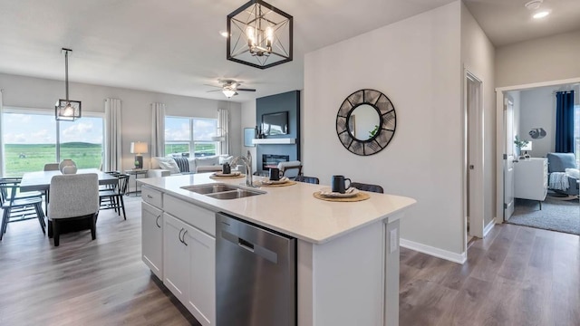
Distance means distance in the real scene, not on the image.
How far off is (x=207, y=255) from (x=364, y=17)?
291 cm

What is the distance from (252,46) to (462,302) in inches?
99.0

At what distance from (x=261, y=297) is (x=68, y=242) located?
337 cm

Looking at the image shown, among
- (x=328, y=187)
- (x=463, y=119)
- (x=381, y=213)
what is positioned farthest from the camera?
(x=463, y=119)

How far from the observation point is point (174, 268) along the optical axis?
2041 millimetres

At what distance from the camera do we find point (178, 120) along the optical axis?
8031mm

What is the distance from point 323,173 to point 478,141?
6.49 ft

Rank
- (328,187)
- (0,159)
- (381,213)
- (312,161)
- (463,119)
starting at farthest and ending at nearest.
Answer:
(0,159) > (312,161) > (463,119) > (328,187) > (381,213)

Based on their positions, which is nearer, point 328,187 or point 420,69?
point 328,187

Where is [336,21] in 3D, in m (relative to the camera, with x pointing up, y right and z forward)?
(1.63, 0.53, 3.16)

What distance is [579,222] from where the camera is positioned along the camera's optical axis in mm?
4012

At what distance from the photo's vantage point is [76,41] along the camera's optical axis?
12.2ft

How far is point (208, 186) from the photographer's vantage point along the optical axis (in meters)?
2.40

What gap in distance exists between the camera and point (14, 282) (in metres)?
2.40

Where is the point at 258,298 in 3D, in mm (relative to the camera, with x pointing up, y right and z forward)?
(-652, -150, 1327)

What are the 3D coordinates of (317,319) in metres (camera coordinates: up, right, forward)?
(-0.63, 0.11, 1.12)

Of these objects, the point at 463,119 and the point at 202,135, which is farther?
the point at 202,135

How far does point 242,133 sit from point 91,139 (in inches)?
167

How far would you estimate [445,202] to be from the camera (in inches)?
114

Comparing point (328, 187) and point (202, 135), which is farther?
point (202, 135)

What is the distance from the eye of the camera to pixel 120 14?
299 cm

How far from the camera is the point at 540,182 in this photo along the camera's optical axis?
480cm

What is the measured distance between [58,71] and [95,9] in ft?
10.8
